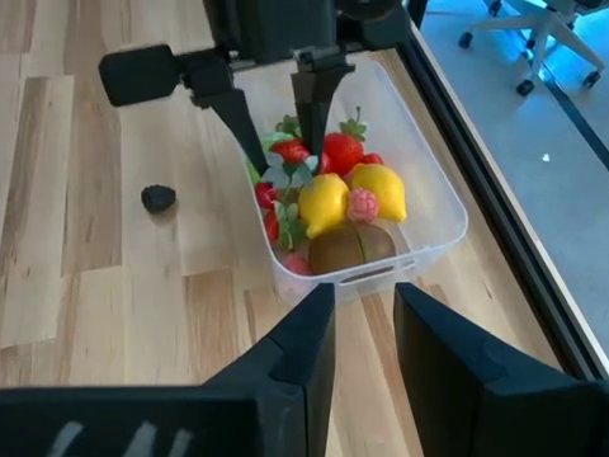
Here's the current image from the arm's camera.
How far apart are the spot at (449, 160) and the spot at (367, 172) in real space, point to point? Use inches. Return JSON.
=> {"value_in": 4.7}
Given the spot at (449, 160) and the spot at (251, 250), return the one closer to the camera. Return JSON.
=> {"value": "spot at (251, 250)"}
Tell me if the spot at (90, 211) is nearer to the camera than 7 inches. Return JSON.
=> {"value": false}
Would the spot at (93, 86) be farther from the viewpoint than the spot at (367, 172)? Return JSON.
=> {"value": true}
How far is the spot at (149, 95) from where the picture was taken? Use inches. Return JSON.
=> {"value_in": 9.8}
The spot at (163, 132) — depth? Use inches. Return JSON.
=> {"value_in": 15.8}
